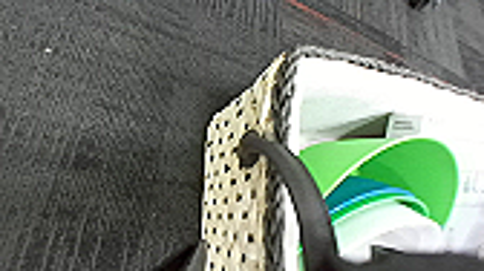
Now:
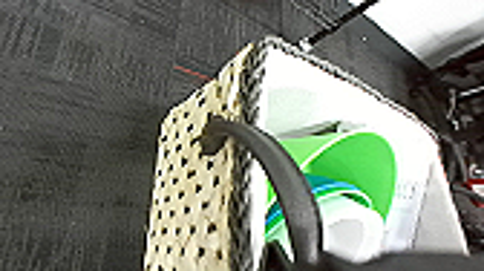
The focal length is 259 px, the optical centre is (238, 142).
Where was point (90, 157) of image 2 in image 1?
[177, 109]
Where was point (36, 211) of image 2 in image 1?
[95, 187]
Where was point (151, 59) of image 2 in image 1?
out of view
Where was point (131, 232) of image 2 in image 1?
hidden
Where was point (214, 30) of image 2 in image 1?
out of view
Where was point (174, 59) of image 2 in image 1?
out of view
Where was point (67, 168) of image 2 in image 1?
[145, 123]
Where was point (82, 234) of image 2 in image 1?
[165, 233]
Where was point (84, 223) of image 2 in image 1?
[169, 214]
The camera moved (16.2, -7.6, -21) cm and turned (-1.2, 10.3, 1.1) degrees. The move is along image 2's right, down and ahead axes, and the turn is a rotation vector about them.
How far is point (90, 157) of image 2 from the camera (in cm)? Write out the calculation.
Match in image 1: (177, 109)
Lens distortion: small
Without the rotation = (177, 109) rotated by (1.2, -10.3, -1.1) degrees = (124, 103)
Disparity in y = 103 − 157 = -54 px
Pixels from centre = 103 − 142 = -39 px
Depth = (focal length × move down − pixels from centre × move ahead) ÷ disparity = (259 × (-7.6) − (-39) × (-21)) ÷ (-54) = (-1968.4 − 819) ÷ (-54) = -2787.4 ÷ (-54) = 51.6 cm
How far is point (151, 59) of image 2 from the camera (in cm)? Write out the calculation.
Match in image 1: out of view, so can't triangulate
Depth by eye ≈ 64.7 cm
